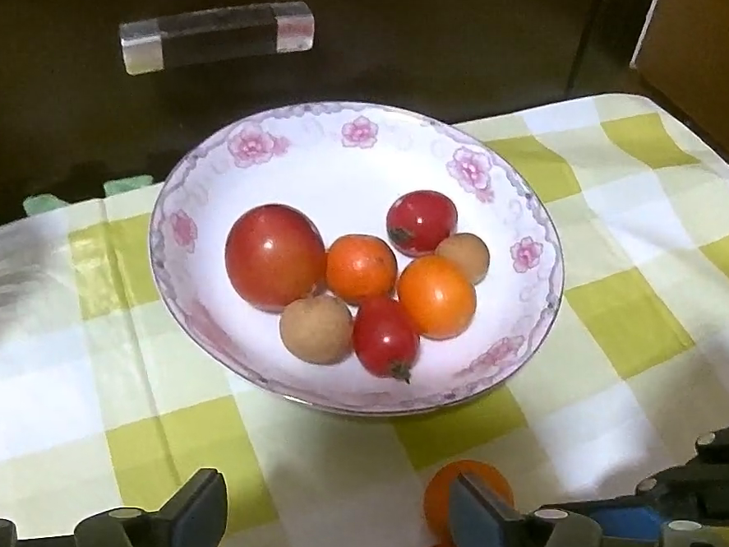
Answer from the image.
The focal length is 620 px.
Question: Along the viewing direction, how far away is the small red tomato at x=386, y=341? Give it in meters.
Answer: It's 0.240 m away.

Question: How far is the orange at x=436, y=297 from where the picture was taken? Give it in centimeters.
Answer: That's 25.2 cm.

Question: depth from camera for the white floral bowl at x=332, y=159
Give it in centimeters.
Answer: Roughly 32.2 cm.

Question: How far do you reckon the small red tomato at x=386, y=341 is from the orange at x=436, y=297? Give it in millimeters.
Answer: 31 mm

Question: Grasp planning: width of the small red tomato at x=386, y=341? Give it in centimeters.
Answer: Maybe 2.7 cm.

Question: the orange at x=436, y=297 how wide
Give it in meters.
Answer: Looks like 0.029 m.

